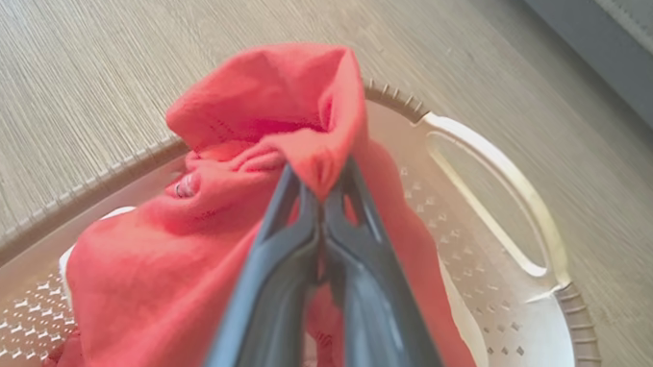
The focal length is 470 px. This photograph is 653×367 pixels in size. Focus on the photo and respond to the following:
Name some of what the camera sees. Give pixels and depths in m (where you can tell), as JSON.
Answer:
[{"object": "basket", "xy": [575, 354], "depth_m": 0.246}, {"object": "red clothing", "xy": [175, 275]}]

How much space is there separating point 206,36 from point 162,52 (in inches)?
1.70

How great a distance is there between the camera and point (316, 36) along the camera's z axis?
0.457 m

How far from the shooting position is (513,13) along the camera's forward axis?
504 mm

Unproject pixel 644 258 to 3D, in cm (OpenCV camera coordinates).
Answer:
(29.2, 6.9, 43.8)

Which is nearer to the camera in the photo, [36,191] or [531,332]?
[531,332]

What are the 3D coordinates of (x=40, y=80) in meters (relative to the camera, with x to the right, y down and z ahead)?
(-0.250, -0.090, 0.403)

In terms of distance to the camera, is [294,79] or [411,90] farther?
[411,90]

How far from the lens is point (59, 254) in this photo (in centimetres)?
24.8

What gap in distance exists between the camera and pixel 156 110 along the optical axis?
0.410 metres

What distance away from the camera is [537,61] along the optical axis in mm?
490

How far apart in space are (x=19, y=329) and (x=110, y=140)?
0.175m

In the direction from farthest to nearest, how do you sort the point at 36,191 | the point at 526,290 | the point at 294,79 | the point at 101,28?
the point at 101,28 → the point at 36,191 → the point at 526,290 → the point at 294,79

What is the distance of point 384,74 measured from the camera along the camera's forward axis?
45.5 centimetres

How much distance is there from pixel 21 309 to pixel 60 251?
0.140 ft

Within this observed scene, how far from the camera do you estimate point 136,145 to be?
39.9 cm

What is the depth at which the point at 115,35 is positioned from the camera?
0.426 meters

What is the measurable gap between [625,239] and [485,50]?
226 millimetres
